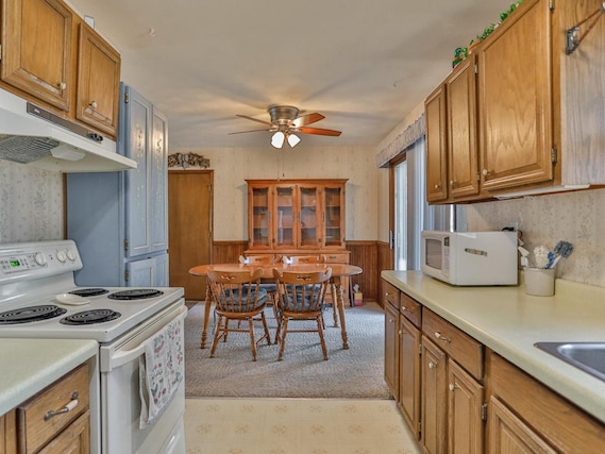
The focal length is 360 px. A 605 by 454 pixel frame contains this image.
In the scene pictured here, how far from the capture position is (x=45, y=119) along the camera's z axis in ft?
4.12

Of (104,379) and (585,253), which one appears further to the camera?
(585,253)

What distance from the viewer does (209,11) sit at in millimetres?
1870

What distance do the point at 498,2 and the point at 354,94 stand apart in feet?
4.55

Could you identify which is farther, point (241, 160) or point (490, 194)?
point (241, 160)

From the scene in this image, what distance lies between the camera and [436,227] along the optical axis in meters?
2.97

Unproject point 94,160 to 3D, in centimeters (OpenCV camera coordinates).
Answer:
(-97, -31, 165)

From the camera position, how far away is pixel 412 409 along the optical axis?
188 cm

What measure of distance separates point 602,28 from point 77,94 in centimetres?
193

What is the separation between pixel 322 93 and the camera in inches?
121

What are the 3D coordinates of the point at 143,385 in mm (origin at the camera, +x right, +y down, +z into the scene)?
(-572, 567, 1277)

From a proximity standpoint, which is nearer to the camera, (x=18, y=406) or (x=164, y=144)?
(x=18, y=406)

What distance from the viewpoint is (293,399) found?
2433mm

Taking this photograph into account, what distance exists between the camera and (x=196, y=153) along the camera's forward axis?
17.0ft

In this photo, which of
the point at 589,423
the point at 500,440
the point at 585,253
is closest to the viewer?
the point at 589,423

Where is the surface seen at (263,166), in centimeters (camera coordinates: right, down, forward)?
(-58, -88, 522)

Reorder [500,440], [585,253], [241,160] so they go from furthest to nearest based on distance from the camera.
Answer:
[241,160] → [585,253] → [500,440]

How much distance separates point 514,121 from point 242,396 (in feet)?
7.38

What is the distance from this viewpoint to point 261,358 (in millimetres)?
3043

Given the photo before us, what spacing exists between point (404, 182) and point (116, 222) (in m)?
3.36

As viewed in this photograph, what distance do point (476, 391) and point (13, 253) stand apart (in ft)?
6.05

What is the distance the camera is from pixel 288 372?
9.16 feet

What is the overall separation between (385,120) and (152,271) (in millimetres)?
2901
